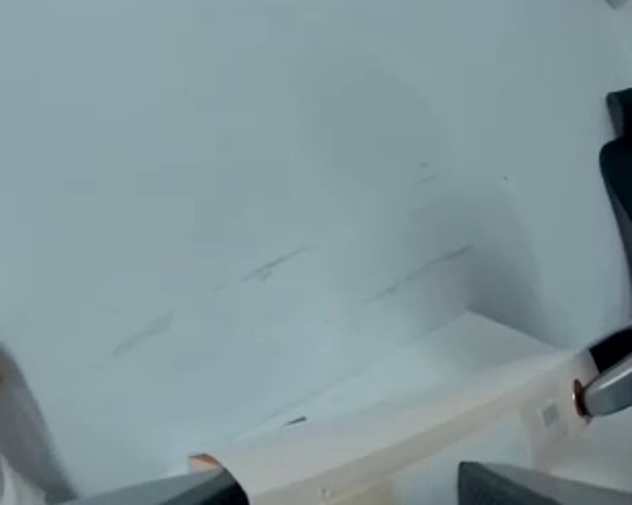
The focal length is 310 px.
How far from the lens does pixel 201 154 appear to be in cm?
56.9

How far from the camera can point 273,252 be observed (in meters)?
0.59

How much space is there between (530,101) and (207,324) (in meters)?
0.92

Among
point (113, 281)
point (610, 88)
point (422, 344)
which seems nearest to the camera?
point (113, 281)

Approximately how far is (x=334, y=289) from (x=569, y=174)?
72.0 cm

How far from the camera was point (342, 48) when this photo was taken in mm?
598

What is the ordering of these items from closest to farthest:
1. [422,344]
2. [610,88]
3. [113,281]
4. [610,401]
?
[610,401]
[113,281]
[422,344]
[610,88]

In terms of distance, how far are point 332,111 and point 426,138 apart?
0.20m

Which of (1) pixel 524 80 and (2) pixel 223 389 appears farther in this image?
(1) pixel 524 80

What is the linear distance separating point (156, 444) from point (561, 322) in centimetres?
110.4

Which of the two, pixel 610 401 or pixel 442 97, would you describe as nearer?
pixel 610 401

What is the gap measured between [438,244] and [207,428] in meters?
0.64

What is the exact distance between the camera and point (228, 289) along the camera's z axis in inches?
22.95

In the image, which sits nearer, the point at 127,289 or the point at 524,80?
the point at 127,289

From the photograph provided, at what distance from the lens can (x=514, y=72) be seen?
65.6cm

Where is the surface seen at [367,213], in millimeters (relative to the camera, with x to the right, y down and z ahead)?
(100, -79, 614)

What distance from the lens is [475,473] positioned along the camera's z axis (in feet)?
0.19

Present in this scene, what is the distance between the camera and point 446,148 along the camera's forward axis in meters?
0.64

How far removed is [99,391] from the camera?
54.9 centimetres

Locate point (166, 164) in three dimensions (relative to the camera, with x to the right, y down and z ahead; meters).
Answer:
(-0.274, -0.168, 0.560)

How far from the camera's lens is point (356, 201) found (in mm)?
611

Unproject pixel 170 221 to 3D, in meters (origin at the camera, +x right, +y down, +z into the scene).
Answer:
(-0.268, -0.062, 0.565)

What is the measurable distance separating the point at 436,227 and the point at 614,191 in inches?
25.07
